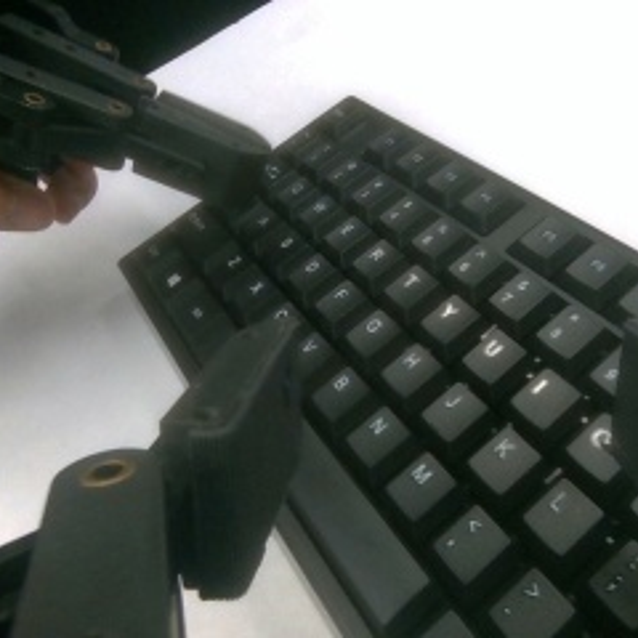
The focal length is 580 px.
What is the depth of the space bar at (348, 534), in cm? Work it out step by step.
Physical size ≈ 1.6 cm
Edges: (324, 554), (376, 513)
Apparent size = √((376 - 324)² + (554 - 513)²) = 66 px
Depth = focal length × physical size / apparent size = 580 × 1.6 / 66 = 14.1 cm
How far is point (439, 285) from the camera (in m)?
0.18
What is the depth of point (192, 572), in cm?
7.0
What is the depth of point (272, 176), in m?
0.24
